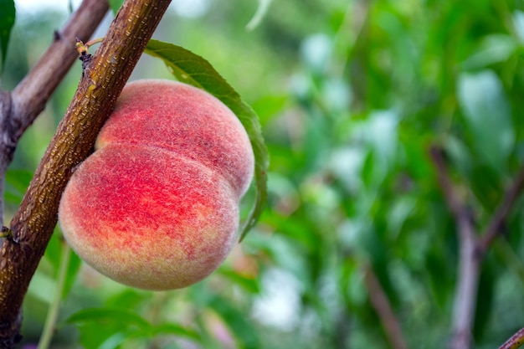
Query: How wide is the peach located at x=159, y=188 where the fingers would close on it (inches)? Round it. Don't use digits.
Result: three inches
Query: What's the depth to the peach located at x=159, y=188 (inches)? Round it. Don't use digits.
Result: eleven inches
